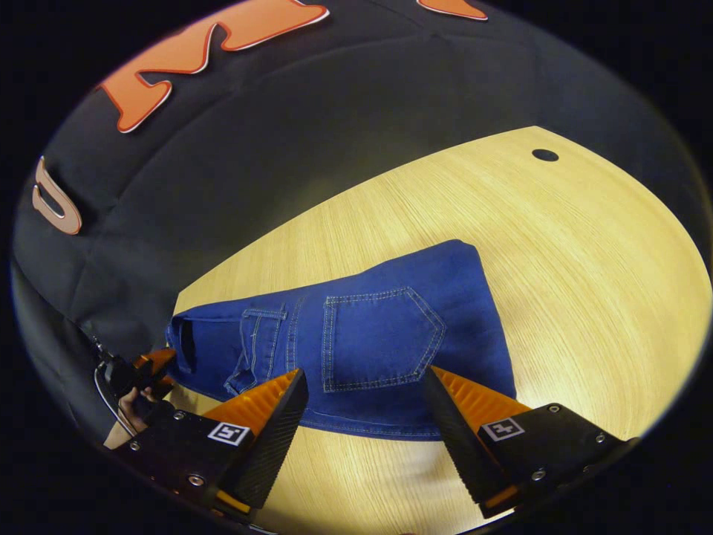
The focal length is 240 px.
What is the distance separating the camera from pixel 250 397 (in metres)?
0.10

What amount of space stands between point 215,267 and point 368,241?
17.01 inches

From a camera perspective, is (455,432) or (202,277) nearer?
(455,432)

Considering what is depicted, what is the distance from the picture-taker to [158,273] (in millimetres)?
471

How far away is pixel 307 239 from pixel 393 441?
0.39 metres

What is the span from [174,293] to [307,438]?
0.61 meters

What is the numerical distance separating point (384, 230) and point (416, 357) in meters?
0.23

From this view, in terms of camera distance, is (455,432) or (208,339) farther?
(208,339)

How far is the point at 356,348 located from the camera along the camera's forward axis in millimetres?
217

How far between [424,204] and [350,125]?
7.90 inches

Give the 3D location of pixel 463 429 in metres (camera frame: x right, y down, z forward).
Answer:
(0.044, 0.075, 0.069)

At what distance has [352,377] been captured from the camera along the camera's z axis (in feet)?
0.66

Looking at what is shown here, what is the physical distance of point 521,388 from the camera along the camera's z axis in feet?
0.51

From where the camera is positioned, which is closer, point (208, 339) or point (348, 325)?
point (348, 325)

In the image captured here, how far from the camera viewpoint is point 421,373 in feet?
0.59

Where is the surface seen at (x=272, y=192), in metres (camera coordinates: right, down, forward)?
(-0.162, -0.167, 0.422)

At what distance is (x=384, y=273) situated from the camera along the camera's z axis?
0.836 ft

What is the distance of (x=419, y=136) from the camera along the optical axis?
1.260 ft

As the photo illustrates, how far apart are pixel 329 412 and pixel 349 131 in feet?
1.50

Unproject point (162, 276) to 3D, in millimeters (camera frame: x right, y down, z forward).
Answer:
(-527, 24, 485)

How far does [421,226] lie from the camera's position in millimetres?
332

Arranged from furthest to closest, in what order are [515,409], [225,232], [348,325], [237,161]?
[225,232] > [237,161] > [348,325] > [515,409]

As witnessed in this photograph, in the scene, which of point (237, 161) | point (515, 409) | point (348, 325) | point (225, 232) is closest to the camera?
point (515, 409)
